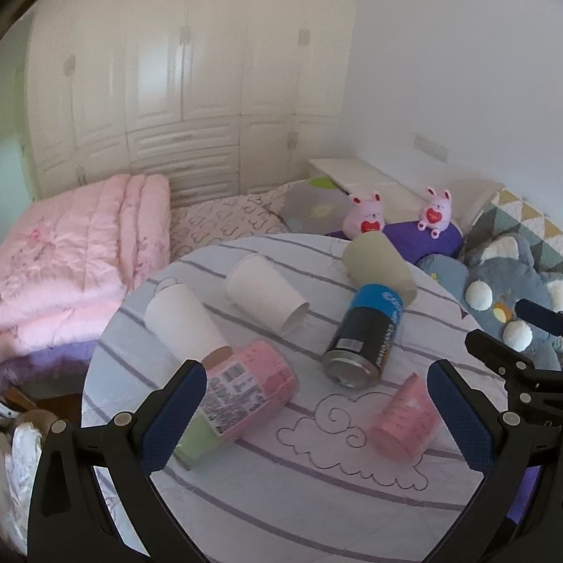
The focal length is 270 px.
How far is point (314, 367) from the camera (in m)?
0.287
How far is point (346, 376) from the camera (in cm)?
25.8
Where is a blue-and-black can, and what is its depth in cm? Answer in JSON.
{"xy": [367, 334], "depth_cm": 25.7}
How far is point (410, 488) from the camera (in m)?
0.189
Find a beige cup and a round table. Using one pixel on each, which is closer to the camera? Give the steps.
Beige cup: pixel (380, 264), depth ≈ 34.4 cm
Round table: pixel (304, 490), depth ≈ 18.6 cm
Comparison: 18.6 < 34.4
Closer: round table
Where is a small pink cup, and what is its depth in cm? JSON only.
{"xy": [406, 420], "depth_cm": 19.7}
